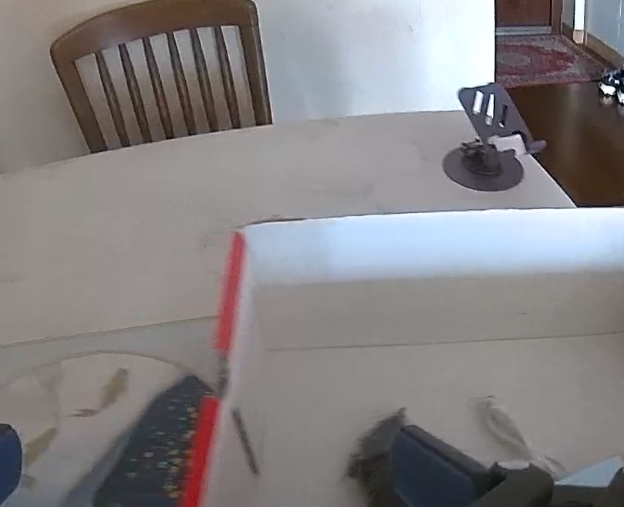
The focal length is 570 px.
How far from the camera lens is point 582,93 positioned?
2.32 m

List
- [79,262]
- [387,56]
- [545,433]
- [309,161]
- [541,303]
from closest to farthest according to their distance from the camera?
1. [545,433]
2. [541,303]
3. [79,262]
4. [309,161]
5. [387,56]

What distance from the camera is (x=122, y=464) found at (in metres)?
0.34

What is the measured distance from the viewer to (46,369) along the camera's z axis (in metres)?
0.41

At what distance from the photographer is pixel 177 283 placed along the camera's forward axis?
1.549 feet

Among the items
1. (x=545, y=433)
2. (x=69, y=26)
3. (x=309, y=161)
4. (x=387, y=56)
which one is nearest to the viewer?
(x=545, y=433)

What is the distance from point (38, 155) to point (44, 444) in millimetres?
1151

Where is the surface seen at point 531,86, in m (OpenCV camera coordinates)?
(0.996, -0.741, 2.374)

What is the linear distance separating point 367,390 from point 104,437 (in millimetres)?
181

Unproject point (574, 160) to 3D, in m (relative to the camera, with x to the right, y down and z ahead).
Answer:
(0.965, -0.346, 1.933)

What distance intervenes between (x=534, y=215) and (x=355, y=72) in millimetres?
1062

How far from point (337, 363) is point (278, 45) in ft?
3.35

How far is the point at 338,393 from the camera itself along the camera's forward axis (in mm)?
374

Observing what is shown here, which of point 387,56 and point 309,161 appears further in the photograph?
point 387,56

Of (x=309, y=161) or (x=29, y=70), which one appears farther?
(x=29, y=70)

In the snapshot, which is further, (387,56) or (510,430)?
(387,56)

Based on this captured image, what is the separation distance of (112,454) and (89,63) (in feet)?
3.47

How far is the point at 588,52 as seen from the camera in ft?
8.66

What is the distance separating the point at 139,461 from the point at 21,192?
1.385 feet

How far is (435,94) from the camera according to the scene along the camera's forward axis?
4.488ft

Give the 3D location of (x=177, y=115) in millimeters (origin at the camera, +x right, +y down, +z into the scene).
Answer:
(-305, -324, 1290)

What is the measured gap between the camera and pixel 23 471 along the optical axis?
1.111 feet

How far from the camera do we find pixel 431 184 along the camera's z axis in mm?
550
